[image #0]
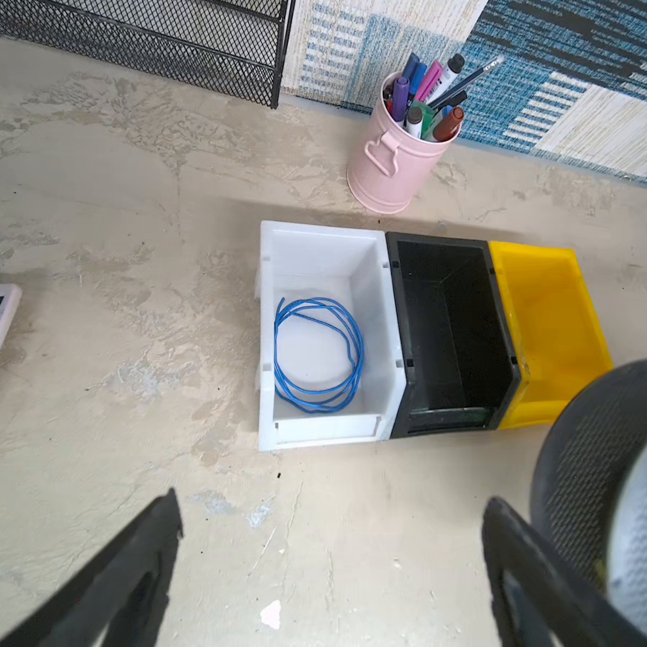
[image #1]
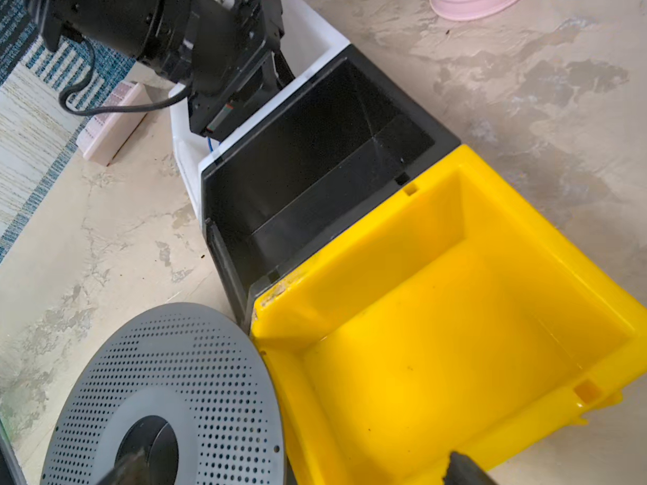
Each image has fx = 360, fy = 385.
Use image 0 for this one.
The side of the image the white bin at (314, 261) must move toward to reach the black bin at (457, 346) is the right.
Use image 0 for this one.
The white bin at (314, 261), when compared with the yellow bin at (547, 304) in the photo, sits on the left.
